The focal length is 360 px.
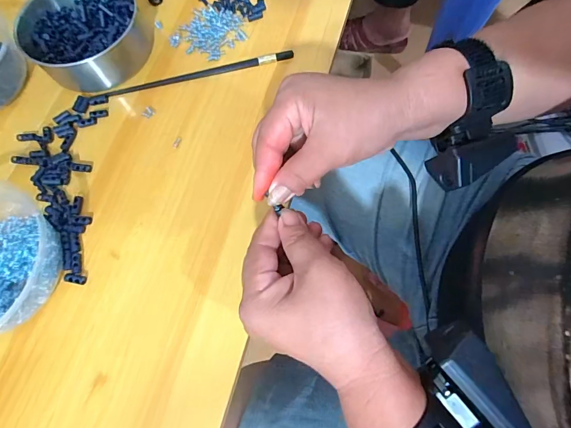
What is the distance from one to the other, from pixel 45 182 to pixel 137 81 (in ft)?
0.471

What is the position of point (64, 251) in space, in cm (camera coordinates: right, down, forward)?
(-20.3, 3.4, 33.6)

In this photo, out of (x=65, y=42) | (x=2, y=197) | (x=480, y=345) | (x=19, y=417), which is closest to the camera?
(x=480, y=345)

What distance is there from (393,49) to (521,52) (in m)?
0.811

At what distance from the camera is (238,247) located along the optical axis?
1.110ft

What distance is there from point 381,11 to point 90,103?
84.4 centimetres

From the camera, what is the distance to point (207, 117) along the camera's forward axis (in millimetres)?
387

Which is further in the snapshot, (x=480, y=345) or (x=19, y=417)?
(x=19, y=417)

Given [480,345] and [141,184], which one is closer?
[480,345]

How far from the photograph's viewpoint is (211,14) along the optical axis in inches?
16.57

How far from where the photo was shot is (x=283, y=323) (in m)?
0.206

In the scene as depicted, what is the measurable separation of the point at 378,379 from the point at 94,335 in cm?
25.2

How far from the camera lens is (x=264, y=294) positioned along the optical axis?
0.709 ft

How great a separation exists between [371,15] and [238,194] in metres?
0.833

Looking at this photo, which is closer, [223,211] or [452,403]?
[452,403]

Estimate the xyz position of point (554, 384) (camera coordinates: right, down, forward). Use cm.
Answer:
(14.9, 9.4, 20.1)

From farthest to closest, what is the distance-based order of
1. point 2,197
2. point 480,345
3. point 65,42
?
point 65,42 > point 2,197 > point 480,345

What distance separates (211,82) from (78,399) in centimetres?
32.5

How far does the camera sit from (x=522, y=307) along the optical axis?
0.722 feet

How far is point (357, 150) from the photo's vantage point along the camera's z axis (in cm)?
22.7

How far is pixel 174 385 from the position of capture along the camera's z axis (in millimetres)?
311

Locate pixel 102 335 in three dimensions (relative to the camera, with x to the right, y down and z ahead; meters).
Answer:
(-0.160, 0.106, 0.323)

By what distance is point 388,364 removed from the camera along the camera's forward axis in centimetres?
20.1
